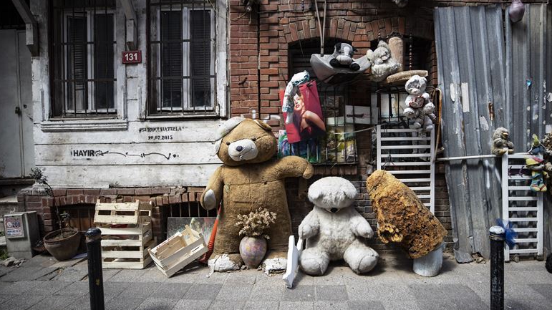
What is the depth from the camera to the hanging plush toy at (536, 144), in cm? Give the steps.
Edge pixels: (536, 134), (531, 154)
Real size parallel to the image plane ≈ 29.2 cm
Apparent size = sqrt((536 - 531)^2 + (154 - 134)^2) = 21 px
Focal length ≈ 300 px
Distance = focal length * real size / apparent size = 300 * 29.2 / 21 = 417.1 cm
